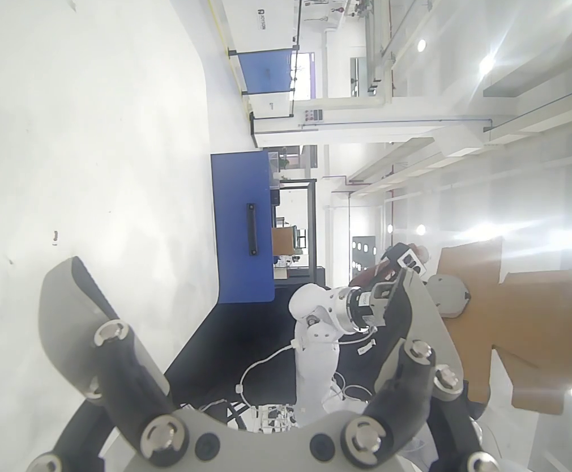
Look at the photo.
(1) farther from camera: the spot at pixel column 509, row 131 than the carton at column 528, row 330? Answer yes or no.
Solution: Yes
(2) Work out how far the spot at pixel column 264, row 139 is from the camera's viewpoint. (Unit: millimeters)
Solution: Approximately 6638mm
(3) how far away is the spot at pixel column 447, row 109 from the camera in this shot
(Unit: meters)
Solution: Approximately 5.812m
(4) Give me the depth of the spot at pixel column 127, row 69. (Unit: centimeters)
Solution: Approximately 32.3cm
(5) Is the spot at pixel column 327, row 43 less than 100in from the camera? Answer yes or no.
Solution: No
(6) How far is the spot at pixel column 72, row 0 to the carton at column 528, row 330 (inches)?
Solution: Approximately 21.1in
